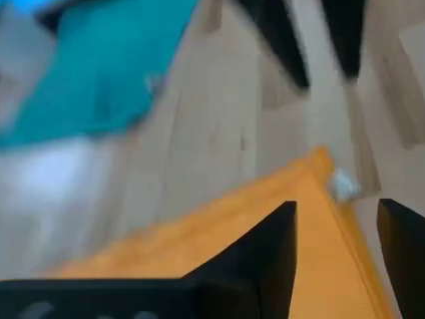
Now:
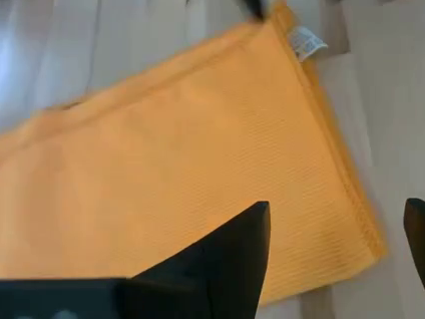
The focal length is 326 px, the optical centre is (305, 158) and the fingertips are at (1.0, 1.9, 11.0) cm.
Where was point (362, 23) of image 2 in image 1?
[391, 168]
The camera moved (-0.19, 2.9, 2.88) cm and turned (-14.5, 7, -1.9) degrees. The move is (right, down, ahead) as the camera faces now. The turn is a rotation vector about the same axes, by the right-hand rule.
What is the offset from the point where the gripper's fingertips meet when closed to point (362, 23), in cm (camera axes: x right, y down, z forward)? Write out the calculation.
Match in image 1: (391, 168)
Lens distortion: small
Without the rotation = (391, 168) rotated by (14.5, -7, 1.9) degrees = (352, 87)
Shift in y = 87 − 23 = 64 px
Pixels from centre = 87 − 158 = -71 px
Depth = (focal length × move down − pixels from centre × move ahead) / shift = (326 × 2.9 − (-71) × 2.88) / 64 = (945.4 − (-204.48)) / 64 = 1149.88 / 64 = 18.0 cm
Right of the camera = (x − centre x) × depth / focal length = (362 − 305) × 18.0 / 326 = 3.1 cm
Down from the camera = (y − centre y) × depth / focal length = (23 − 158) × 18.0 / 326 = -7.5 cm
Offset = (right, down, depth) − fingertips = (3.1, -7.5, 18.0) − (1.0, 1.9, 11.0) = (2.1, -9.4, 7.0) cm
Would closing now pinch that exact spot? no
